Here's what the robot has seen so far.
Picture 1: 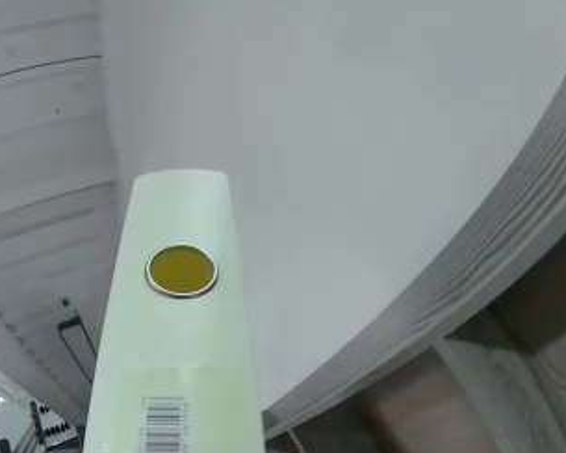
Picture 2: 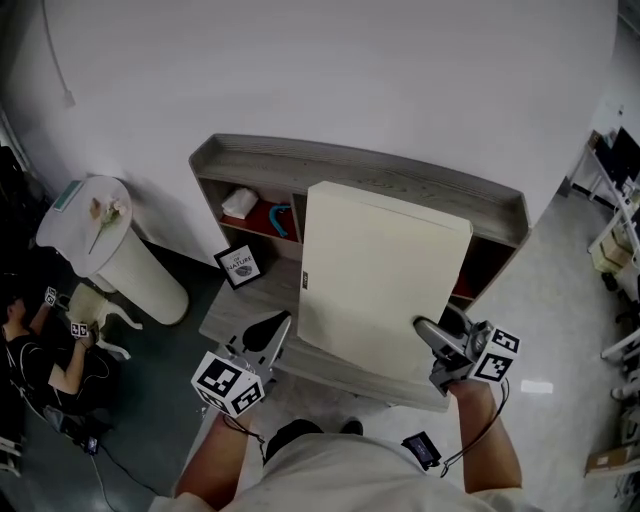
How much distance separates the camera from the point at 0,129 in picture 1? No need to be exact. Approximately 96 cm
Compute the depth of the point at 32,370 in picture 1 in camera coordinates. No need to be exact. Approximately 171 cm
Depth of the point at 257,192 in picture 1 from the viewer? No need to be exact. Approximately 57 cm
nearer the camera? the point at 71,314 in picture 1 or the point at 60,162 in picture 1 The point at 60,162 in picture 1
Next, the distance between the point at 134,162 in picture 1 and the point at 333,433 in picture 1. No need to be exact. Approximately 122 cm
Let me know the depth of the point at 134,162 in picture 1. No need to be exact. Approximately 114 cm
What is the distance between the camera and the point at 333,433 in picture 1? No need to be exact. Approximately 41 cm
